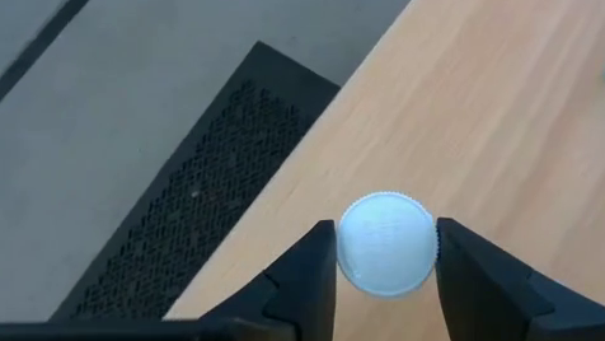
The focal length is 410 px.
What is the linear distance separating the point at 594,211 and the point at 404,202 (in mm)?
116

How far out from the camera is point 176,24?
1.423 metres

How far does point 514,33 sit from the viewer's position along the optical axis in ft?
0.617

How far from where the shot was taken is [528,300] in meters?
0.060

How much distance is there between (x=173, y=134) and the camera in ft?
4.344

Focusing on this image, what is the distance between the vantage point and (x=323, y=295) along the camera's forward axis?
0.081 meters

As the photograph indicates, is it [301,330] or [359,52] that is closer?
[301,330]

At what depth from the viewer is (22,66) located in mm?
1514

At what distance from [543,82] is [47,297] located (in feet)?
4.769

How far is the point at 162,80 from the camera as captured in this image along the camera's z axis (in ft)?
4.532

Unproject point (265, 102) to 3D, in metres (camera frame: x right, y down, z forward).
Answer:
(-0.059, -0.110, 0.674)

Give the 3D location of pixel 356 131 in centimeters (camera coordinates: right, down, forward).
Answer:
(2.6, -1.8, 19.2)

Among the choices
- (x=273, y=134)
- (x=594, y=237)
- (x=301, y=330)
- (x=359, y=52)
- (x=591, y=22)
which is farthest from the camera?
(x=359, y=52)

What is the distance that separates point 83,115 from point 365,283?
4.974 ft

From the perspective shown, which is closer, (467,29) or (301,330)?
(301,330)

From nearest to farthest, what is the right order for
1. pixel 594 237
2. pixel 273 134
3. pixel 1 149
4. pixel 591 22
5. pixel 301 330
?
pixel 301 330 < pixel 594 237 < pixel 591 22 < pixel 273 134 < pixel 1 149

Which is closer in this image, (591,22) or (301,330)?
(301,330)

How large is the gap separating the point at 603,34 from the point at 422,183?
0.112m

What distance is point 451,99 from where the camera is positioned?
0.186 meters

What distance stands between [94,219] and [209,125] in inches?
31.97

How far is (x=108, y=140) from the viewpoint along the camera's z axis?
1368 millimetres

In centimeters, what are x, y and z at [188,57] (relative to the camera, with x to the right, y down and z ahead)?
(-36.6, -36.7, 138.1)

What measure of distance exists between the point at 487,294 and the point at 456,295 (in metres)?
0.015
